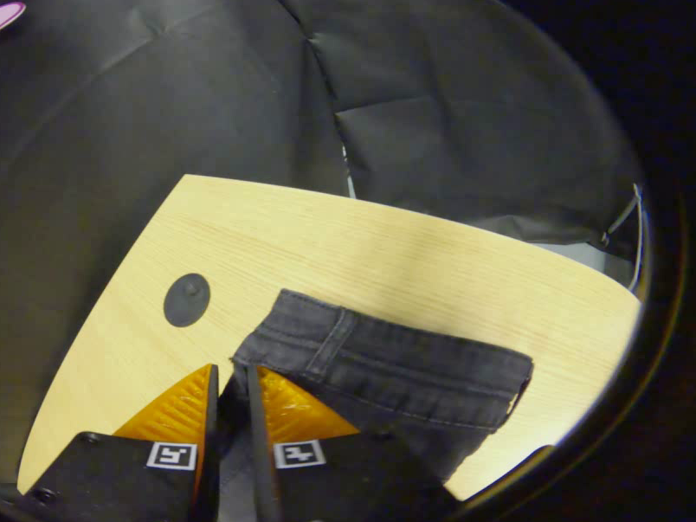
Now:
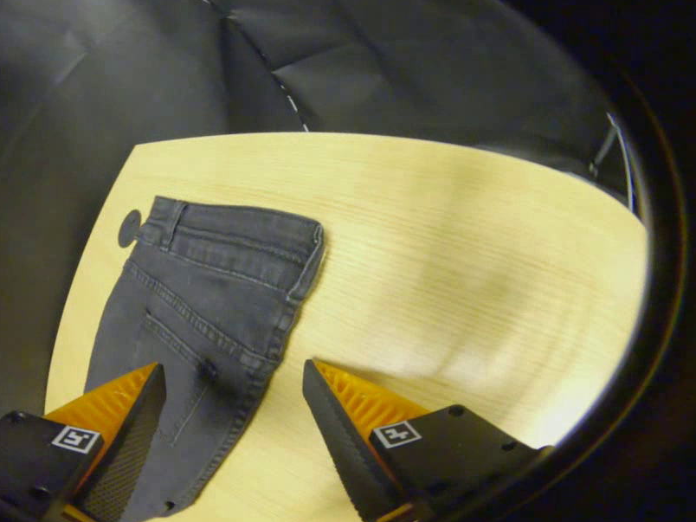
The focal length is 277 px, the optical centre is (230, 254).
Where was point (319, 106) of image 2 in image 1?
[373, 160]
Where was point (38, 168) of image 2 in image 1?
[51, 179]
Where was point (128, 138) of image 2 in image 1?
[175, 161]
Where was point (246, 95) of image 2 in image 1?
[308, 136]
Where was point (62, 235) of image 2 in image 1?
[69, 281]
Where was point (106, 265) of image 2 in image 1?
[140, 343]
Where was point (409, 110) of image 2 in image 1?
[456, 174]
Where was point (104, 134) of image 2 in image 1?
[149, 150]
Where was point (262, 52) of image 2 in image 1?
[334, 88]
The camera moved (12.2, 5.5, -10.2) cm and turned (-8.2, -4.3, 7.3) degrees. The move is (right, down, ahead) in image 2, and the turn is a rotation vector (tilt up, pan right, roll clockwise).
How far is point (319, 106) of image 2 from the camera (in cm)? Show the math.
Match in image 1: (373, 160)
Lens distortion: too large to triangulate
Depth by eye ≈ 65.0 cm
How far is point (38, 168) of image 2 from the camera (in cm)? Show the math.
Match in image 1: (51, 179)
Lens distortion: too large to triangulate
Depth by eye ≈ 35.9 cm
